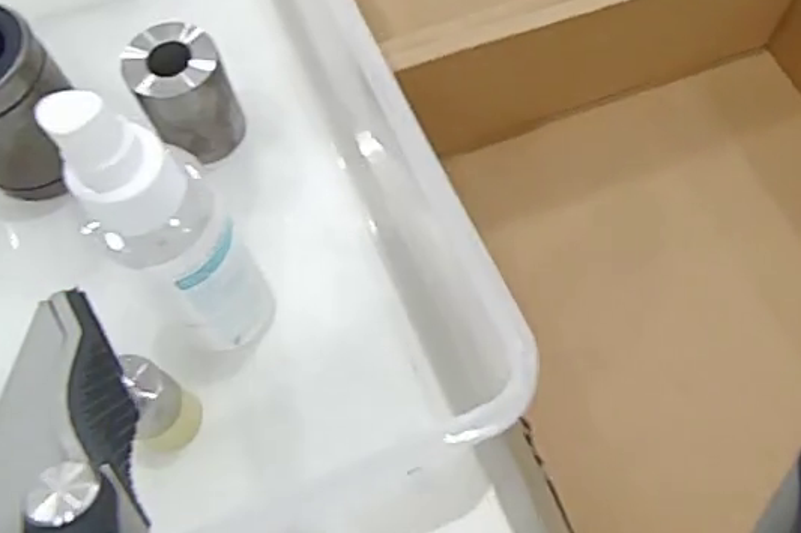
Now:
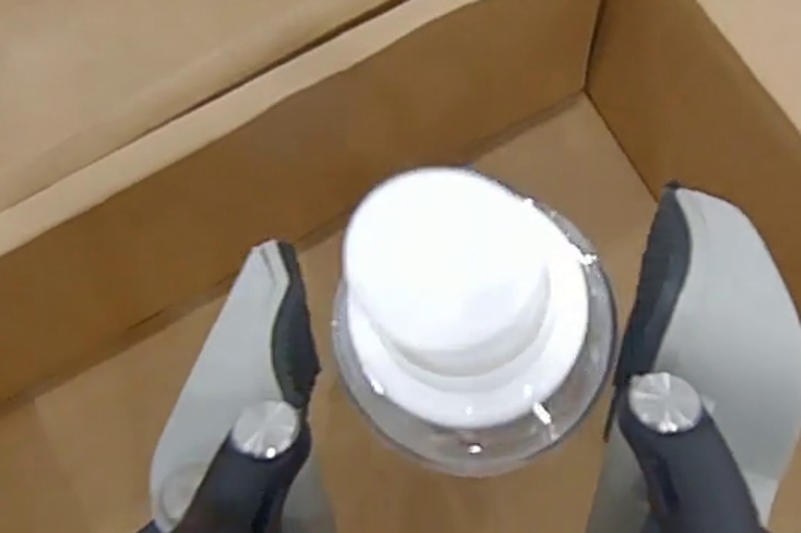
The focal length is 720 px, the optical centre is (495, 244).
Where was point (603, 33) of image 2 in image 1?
[794, 4]
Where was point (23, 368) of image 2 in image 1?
[470, 127]
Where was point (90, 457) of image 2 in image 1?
[487, 193]
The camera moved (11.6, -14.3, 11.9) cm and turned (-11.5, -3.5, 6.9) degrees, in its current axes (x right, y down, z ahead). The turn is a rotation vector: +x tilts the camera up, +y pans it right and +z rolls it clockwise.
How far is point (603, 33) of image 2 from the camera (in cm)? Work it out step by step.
Match in image 1: (794, 4)
Lens distortion: small
Without the rotation = (794, 4) rotated by (11.5, 3.5, -6.9) degrees = (836, -224)
Disparity in y = -224 - 33 = -257 px
Pixels from centre = -224 - 244 = -468 px
Depth = (focal length * move down - pixels from centre * move ahead) / disparity = (720 * (-14.3) - (-468) * 11.9) / (-257) = (-10296 - (-5569.2)) / (-257) = -4726.8 / (-257) = 18.4 cm
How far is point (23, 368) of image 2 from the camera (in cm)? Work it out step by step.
Match in image 1: (470, 127)
Lens distortion: small
Without the rotation = (470, 127) rotated by (11.5, 3.5, -6.9) degrees = (490, -27)
Disparity in x = 490 - 23 = 467 px
Pixels from centre = 490 - 495 = -5 px
Depth = (focal length * move right - pixels from centre * move ahead) / disparity = (720 * 11.6 - (-5) * 11.9) / 467 = (8352 - (-59.5)) / 467 = 8411.5 / 467 = 18.0 cm
